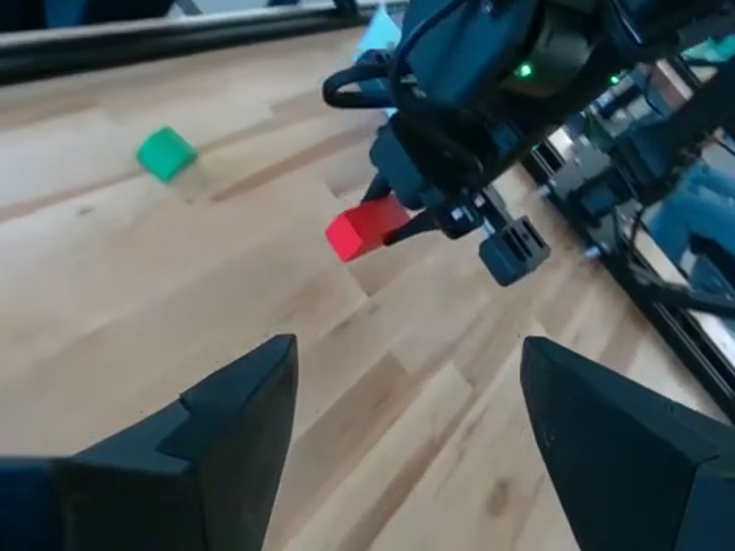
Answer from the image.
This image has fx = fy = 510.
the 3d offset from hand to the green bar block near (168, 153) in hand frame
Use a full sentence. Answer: The TCP reaches the green bar block near (168, 153) after a tool-frame translation of 165 millimetres left, 10 millimetres up and 294 millimetres forward.
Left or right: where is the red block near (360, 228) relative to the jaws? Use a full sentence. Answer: In this image, the red block near (360, 228) sits on the gripper's left.
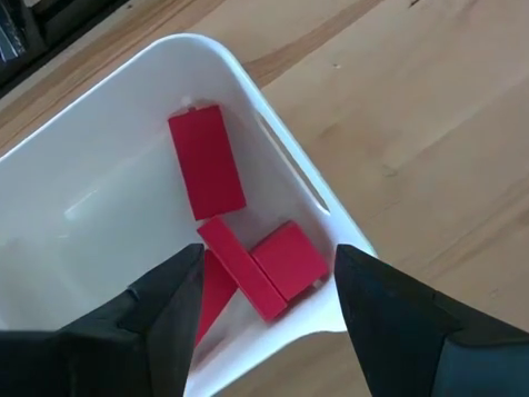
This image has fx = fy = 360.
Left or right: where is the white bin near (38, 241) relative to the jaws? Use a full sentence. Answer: In this image, the white bin sits on the gripper's left.
